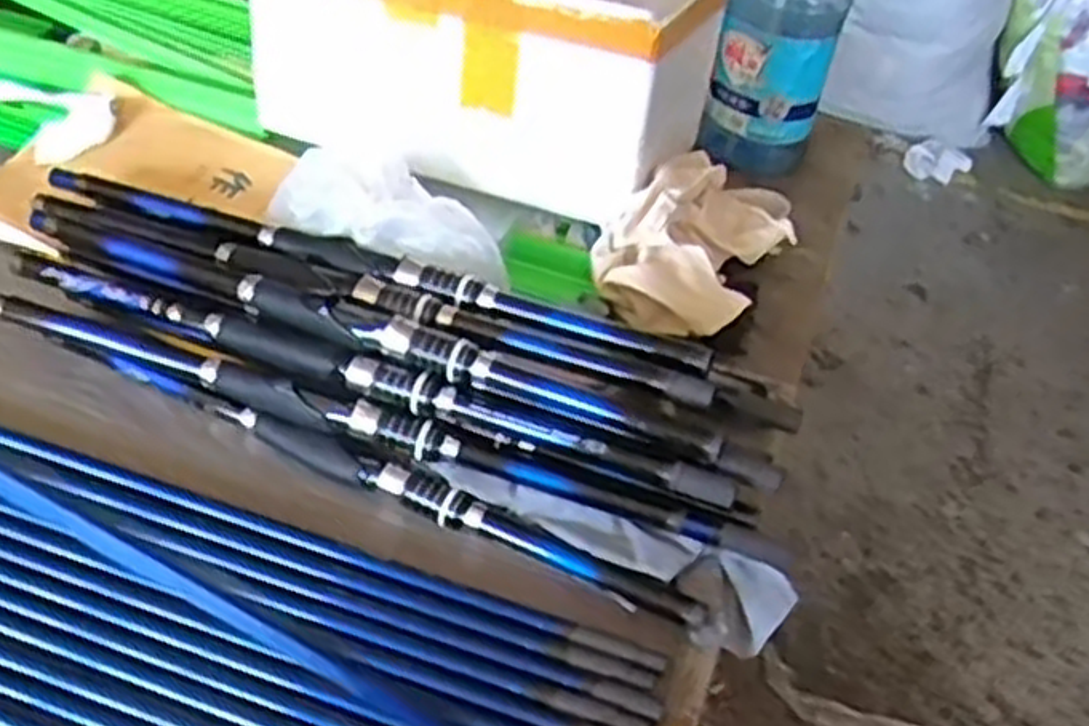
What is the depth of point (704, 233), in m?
0.811
